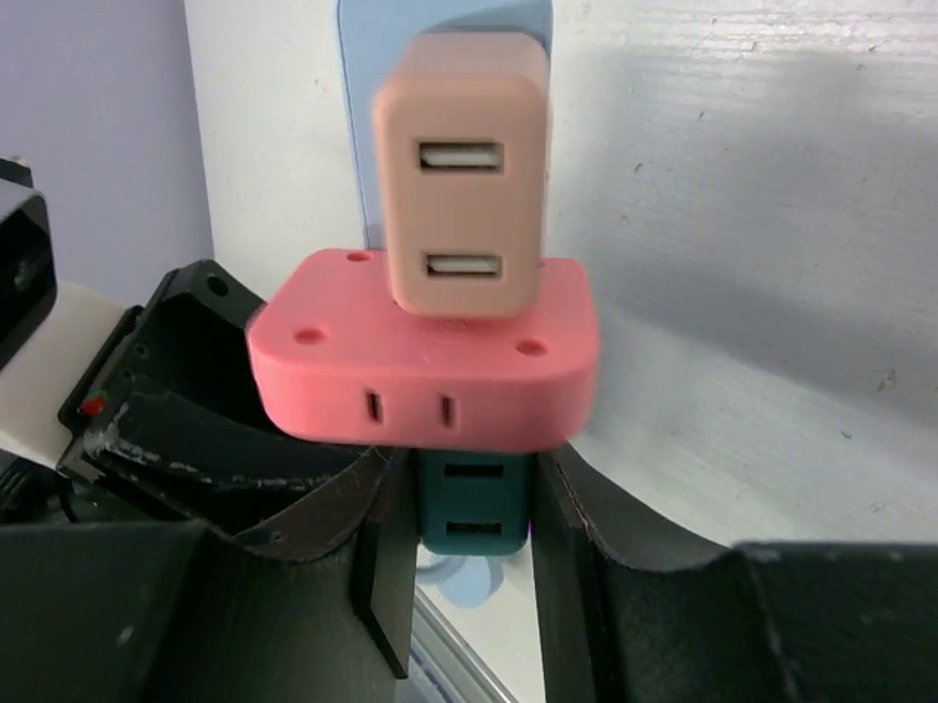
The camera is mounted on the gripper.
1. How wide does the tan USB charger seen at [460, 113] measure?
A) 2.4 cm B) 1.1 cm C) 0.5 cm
A
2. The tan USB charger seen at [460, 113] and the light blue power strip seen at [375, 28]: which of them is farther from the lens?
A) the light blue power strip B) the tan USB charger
A
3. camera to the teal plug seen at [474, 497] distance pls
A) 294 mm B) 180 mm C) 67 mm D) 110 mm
D
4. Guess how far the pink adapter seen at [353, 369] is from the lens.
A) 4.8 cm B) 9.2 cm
B
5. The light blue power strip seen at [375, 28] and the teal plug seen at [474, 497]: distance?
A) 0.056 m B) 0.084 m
B
